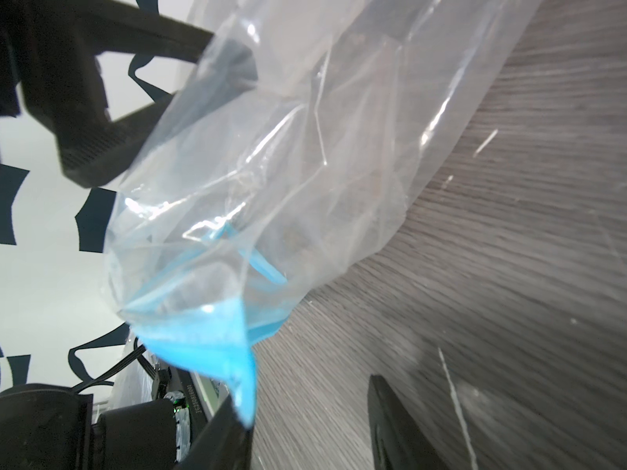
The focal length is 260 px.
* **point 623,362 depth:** 6.4 cm
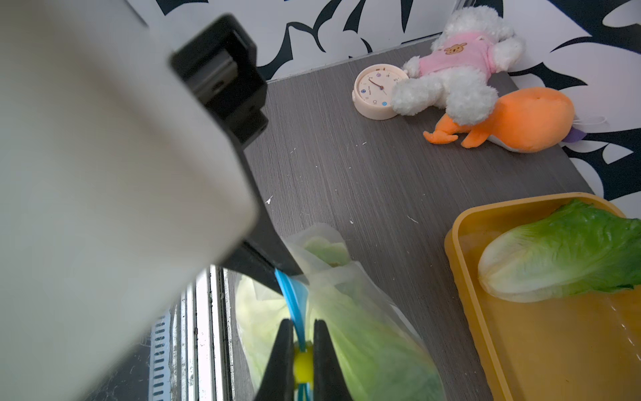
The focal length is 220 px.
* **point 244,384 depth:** 36.4 cm
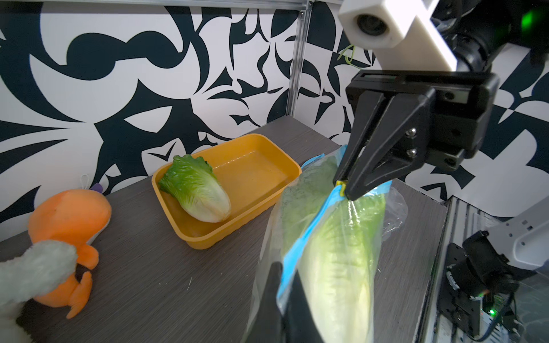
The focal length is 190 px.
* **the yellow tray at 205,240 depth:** 38.5 cm
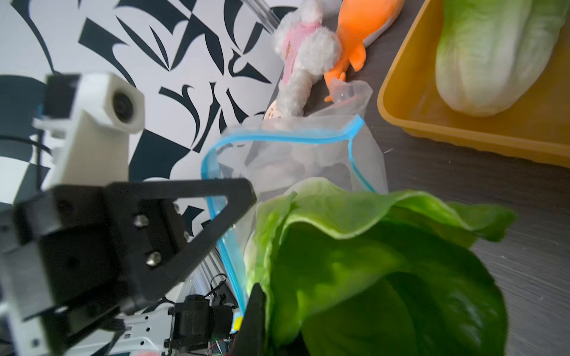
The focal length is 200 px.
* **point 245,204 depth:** 11.8 cm
